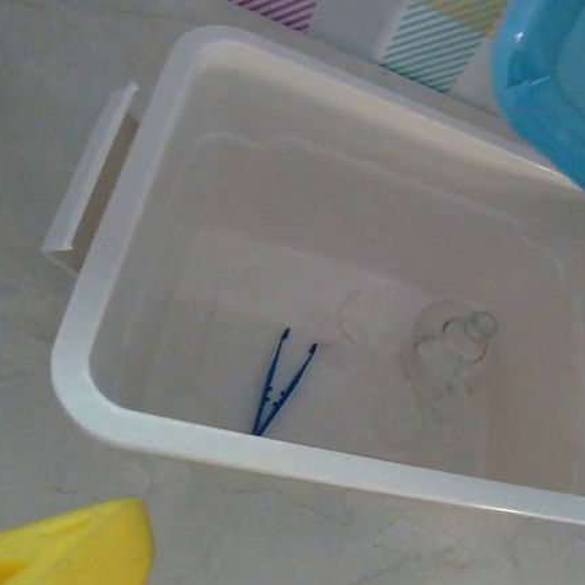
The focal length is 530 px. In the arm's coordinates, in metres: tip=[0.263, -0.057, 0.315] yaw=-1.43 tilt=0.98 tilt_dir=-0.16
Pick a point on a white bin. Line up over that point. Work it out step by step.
White bin: at (353, 470)
Spot straight below the gripper: (186, 566)
Error right in the picture ≈ 0.045 m
Error up in the picture ≈ 0.035 m
Picture right, in the arm's axes = (cos(yaw), sin(yaw)) = (cos(-1.43), sin(-1.43)) = (0.140, -0.990)
Picture up, in the arm's axes = (-sin(yaw), cos(yaw)) = (0.990, 0.140)
Move = error right × picture right + error up × picture up = 0.045 × (0.140, -0.990) + 0.035 × (0.990, 0.140) = (0.041, -0.040) m
Target = tip + move = (0.263, -0.057) + (0.041, -0.040) = (0.304, -0.097) m
Distance to move = √(0.041² + (-0.040)²) = 0.057 m
Lined up already (within 0.02 m)? 0.057 ≥ 0.02, so no
